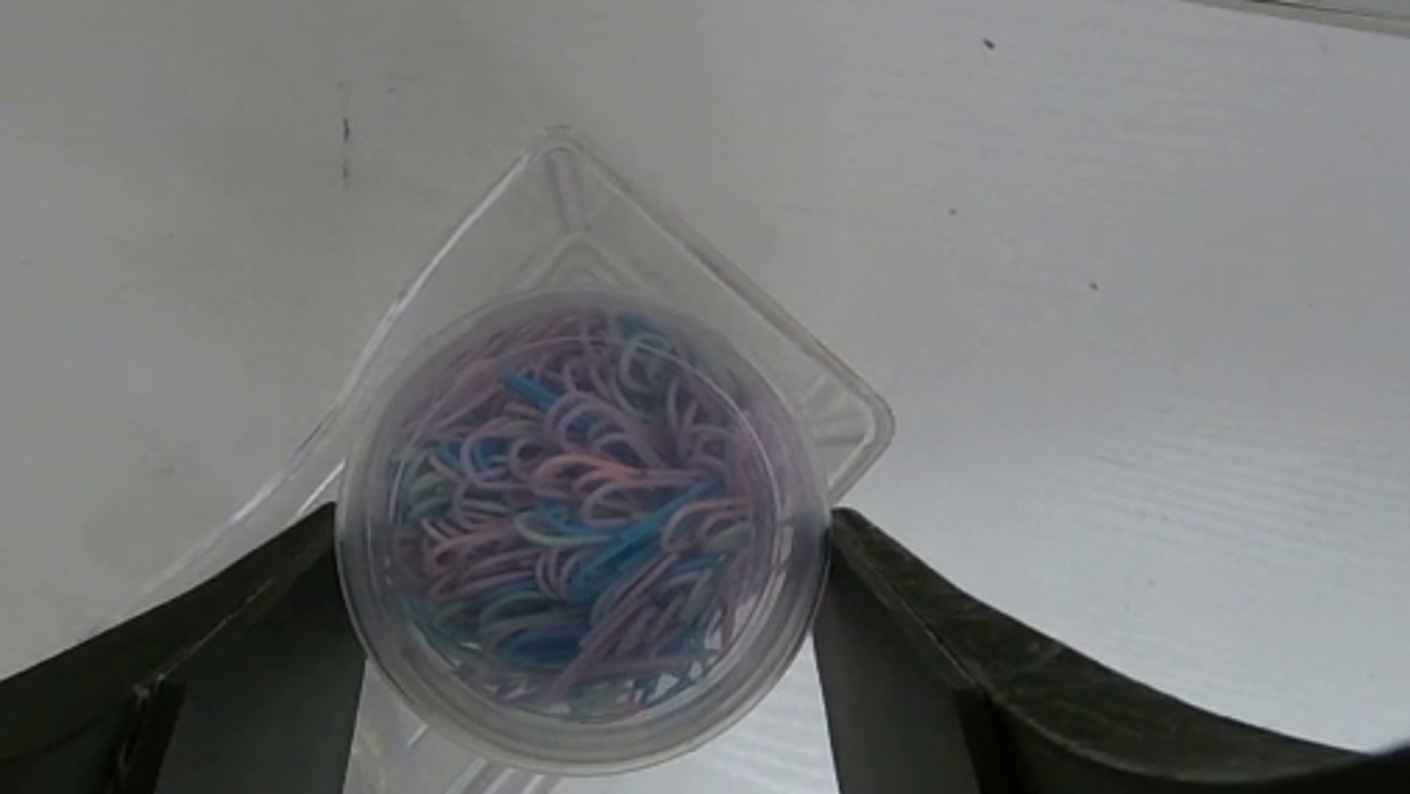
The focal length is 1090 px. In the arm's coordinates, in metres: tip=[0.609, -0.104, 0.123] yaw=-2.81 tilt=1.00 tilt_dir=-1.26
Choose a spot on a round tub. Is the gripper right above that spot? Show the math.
Round tub: at (578, 530)
Spot straight below the gripper: (589, 527)
Offset right in the image ≈ -0.001 m
Offset up in the image ≈ -0.001 m
Image right, in the arm's axes = (cos(yaw), sin(yaw)) = (cos(-2.81), sin(-2.81)) = (-0.946, -0.326)
Image up, in the arm's axes = (-sin(yaw), cos(yaw)) = (0.326, -0.946)
Move = offset right · image right + offset up · image up = -0.001 · (-0.946, -0.326) + (-0.001) · (0.326, -0.946) = (0.001, 0.001) m
New position = tip + move = (0.609, -0.104) + (0.001, 0.001) = (0.610, -0.103) m
Distance to move = √(0.001² + 0.001²) = 0.001 m
Lined up (within 0.02 m)? 0.001 < 0.02, so yes
